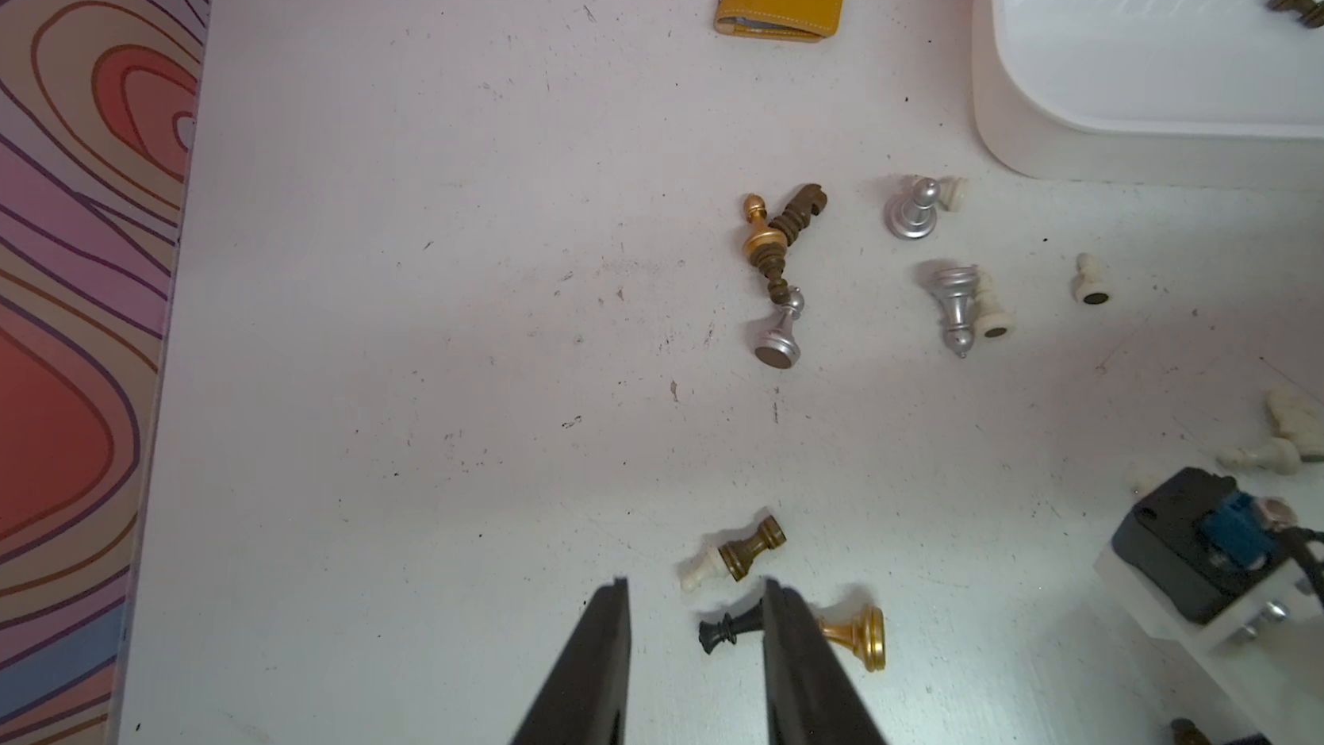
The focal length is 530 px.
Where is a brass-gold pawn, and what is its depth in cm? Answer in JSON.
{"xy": [738, 551], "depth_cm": 25.5}
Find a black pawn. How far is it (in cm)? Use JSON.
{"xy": [722, 630], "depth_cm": 24.9}
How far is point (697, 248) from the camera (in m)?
0.315
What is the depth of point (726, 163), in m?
0.328
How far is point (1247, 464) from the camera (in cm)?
24.3
